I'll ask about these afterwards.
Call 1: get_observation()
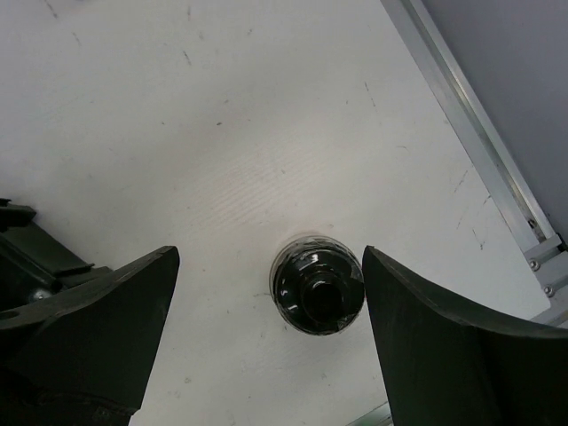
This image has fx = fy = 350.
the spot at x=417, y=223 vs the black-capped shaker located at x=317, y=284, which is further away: The spot at x=417, y=223
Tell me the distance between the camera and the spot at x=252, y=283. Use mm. 318 millimetres
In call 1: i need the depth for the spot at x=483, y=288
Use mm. 322 millimetres
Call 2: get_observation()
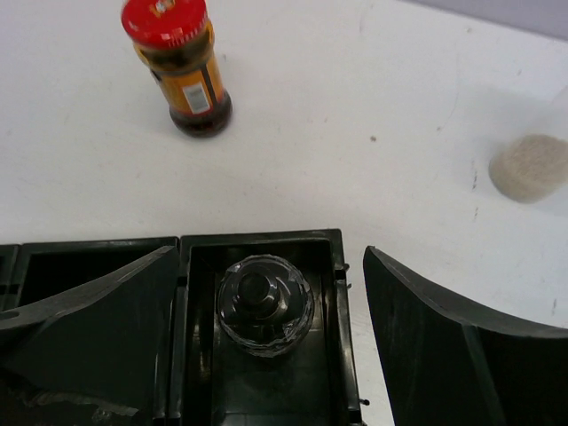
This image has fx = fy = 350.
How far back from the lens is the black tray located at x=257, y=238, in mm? 255 millimetres
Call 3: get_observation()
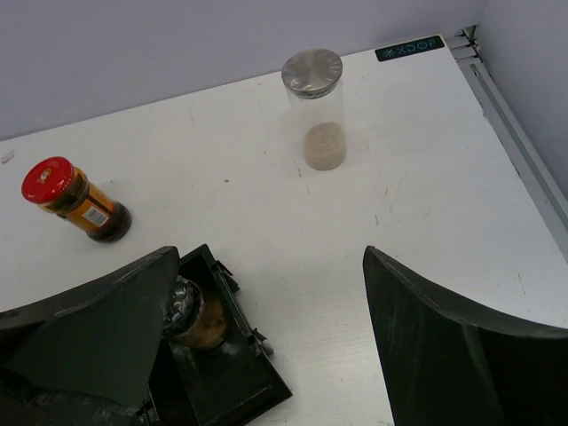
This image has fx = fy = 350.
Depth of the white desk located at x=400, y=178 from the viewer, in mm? 473 millimetres
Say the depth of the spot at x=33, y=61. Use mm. 561 millimetres
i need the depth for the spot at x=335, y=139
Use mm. 454 millimetres
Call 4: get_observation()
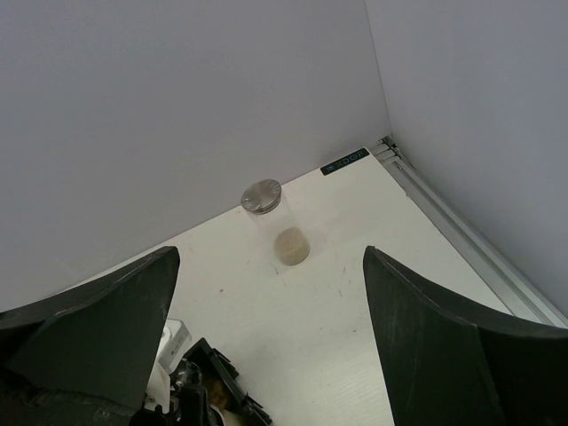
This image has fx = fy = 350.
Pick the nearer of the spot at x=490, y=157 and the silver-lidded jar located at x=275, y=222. The spot at x=490, y=157
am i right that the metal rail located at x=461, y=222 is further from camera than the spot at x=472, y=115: Yes
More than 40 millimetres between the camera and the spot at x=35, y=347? Yes
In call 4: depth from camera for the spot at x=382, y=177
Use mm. 697 millimetres
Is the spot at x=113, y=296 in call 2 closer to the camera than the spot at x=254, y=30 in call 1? Yes
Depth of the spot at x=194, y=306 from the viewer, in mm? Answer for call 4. 649 millimetres
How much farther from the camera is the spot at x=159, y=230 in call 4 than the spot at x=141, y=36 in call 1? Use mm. 481 millimetres
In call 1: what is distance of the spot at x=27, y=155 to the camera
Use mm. 317 millimetres
